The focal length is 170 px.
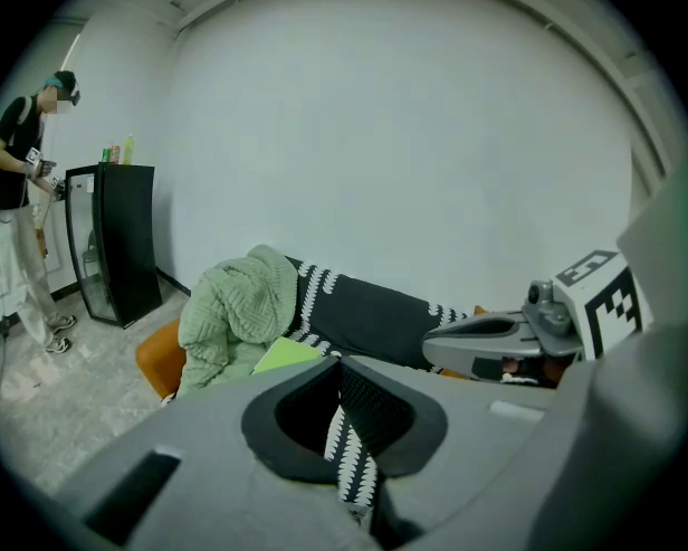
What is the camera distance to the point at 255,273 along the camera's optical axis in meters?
0.529

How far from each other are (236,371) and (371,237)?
2.230 feet

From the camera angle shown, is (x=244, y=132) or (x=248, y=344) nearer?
(x=248, y=344)

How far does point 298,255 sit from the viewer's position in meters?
0.771

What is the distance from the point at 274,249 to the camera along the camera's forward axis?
73.9cm

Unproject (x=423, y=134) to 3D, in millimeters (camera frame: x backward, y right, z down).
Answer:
(-504, 311, -541)

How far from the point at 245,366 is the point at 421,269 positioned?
0.739 meters

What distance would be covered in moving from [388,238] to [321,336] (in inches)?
20.74

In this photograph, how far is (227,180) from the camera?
747 millimetres

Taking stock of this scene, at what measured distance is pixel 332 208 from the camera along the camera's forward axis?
2.206ft

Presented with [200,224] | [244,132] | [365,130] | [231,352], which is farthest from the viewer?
[200,224]

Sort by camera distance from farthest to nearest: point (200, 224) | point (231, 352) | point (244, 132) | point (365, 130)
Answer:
point (200, 224), point (244, 132), point (365, 130), point (231, 352)

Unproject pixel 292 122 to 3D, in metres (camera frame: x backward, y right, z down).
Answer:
(-0.589, -0.231, -0.699)

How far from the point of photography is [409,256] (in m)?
0.659

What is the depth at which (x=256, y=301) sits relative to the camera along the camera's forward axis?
1.621 ft

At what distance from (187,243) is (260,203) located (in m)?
0.811

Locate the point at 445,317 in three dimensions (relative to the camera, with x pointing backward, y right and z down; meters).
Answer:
(-0.660, 0.438, 0.184)

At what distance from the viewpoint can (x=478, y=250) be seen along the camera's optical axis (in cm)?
58.5

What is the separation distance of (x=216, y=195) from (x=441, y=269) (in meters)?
1.249

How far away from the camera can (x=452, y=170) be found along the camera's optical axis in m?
0.521

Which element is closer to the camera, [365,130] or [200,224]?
[365,130]

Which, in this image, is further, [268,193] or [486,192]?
[268,193]

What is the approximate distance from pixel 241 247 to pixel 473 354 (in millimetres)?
1017
